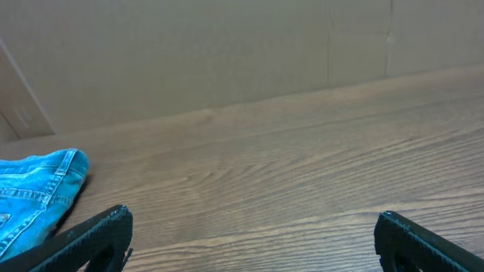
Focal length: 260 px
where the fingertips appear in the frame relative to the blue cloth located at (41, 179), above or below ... below
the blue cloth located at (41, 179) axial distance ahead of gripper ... 22 cm
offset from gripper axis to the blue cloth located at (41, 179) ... 30 cm to the left / 15 cm down
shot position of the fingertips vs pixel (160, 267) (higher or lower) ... higher
